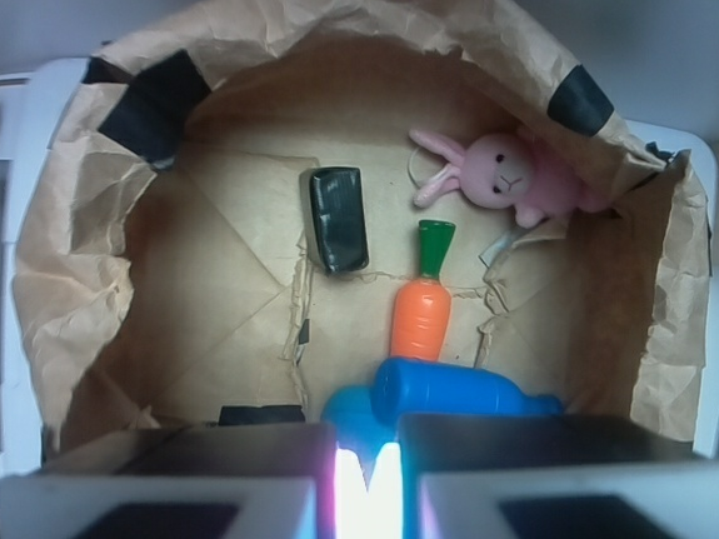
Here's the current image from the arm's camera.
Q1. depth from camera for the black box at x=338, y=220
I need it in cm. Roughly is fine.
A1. Around 21 cm.

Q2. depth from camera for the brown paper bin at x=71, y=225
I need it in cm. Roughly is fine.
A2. Around 12 cm.

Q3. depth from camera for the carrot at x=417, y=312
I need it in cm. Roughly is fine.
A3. Around 22 cm.

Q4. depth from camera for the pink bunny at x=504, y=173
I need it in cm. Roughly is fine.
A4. Around 21 cm.

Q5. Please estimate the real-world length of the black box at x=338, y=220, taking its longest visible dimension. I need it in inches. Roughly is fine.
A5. About 2 in, I think.

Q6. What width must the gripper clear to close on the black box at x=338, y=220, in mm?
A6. About 26 mm.

